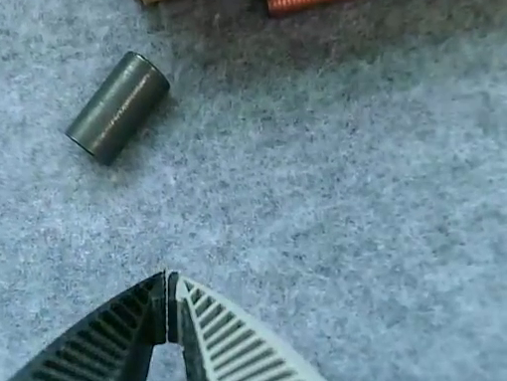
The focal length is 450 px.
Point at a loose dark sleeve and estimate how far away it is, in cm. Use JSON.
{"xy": [116, 107], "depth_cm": 13.9}
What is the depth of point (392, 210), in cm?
13.5
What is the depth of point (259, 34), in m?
0.15
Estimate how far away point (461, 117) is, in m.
0.14
